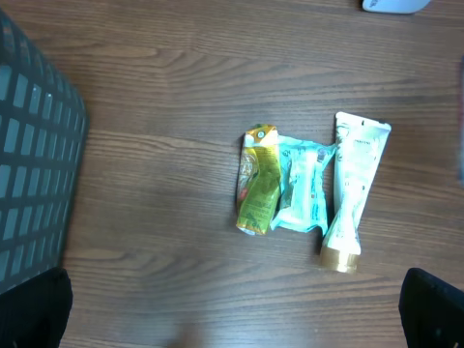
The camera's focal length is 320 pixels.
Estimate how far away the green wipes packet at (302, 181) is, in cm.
42.3
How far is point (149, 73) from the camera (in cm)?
43.9
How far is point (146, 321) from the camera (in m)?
0.424
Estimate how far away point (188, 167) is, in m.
0.435
